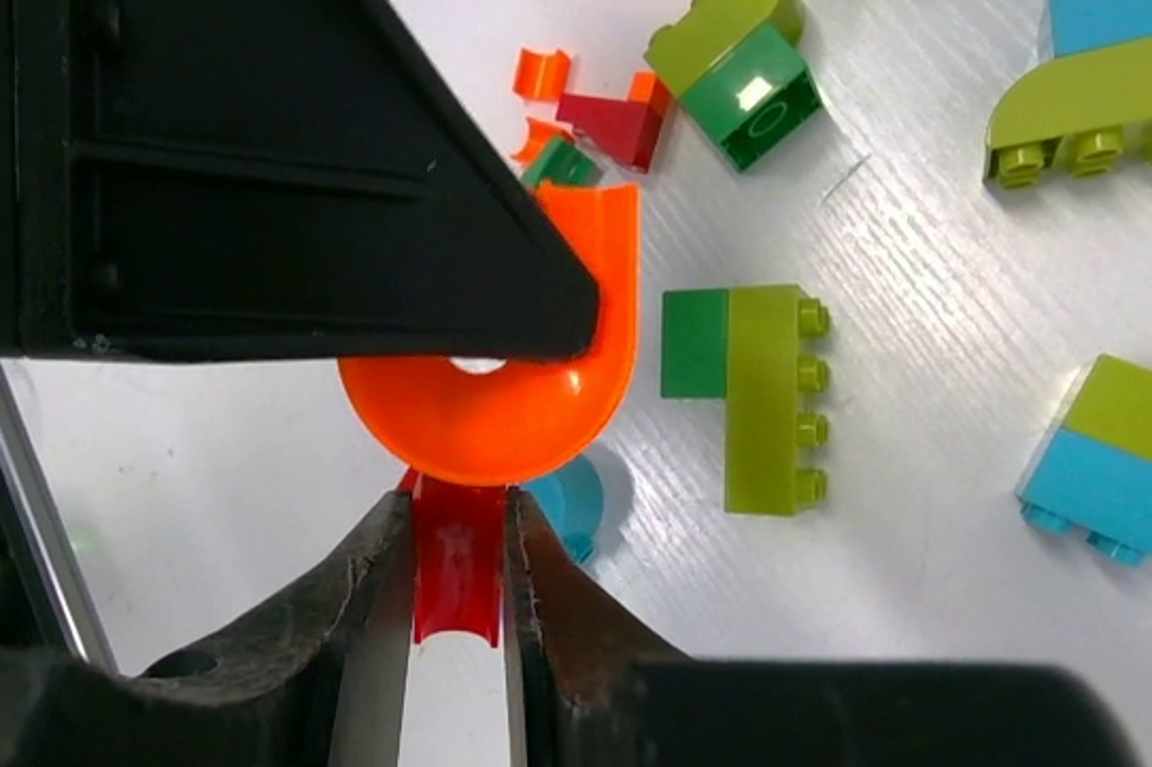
### If you packed items into a bag while scanning the picture left to right, would the red curved plastic brick seen at (460, 521) go in after the small green brick seen at (691, 313)?
no

### Treated as a south-up map, would the red curved plastic brick seen at (460, 521) lie to the south of the small green brick seen at (691, 313)?
no

### Suppose a radar at the camera lens pinged once. Would the echo off the red curved plastic brick seen at (460, 521) arrive before the echo off the small green brick seen at (691, 313)?
yes

### Does moving the small green brick seen at (691, 313) a short way to the right in the image take it farther from the orange curved brick seen at (506, 425)?
yes

### After rotating the image 180 degrees, would the red curved plastic brick seen at (460, 521) be shown lower than the small green brick seen at (691, 313)?
no

